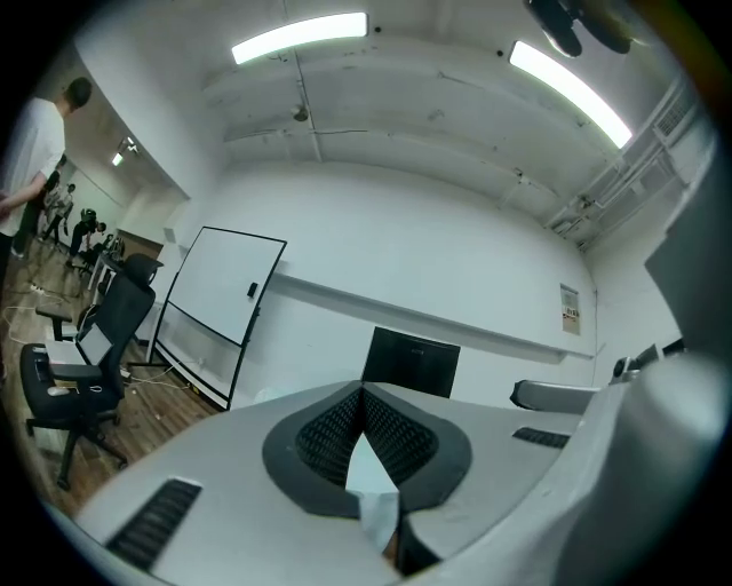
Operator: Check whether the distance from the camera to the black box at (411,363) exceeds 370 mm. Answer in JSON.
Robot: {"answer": true}
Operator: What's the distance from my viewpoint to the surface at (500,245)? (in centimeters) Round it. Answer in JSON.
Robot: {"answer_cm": 145}
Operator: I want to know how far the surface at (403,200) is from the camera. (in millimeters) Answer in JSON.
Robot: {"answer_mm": 1600}
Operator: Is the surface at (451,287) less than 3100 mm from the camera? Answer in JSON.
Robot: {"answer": true}
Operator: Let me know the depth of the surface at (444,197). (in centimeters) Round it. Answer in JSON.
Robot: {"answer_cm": 162}
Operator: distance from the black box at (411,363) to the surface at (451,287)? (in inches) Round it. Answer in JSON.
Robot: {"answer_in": 34}
